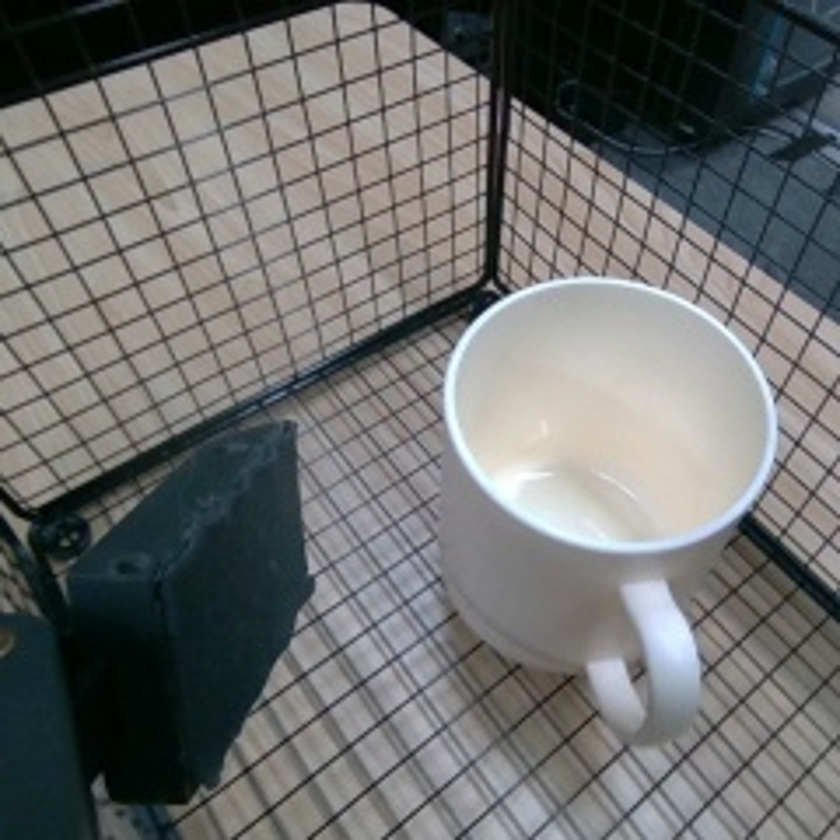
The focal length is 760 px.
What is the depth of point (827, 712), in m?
0.24
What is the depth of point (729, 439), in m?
0.21
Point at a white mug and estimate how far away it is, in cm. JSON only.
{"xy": [607, 390], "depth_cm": 23.7}
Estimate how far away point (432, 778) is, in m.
0.22
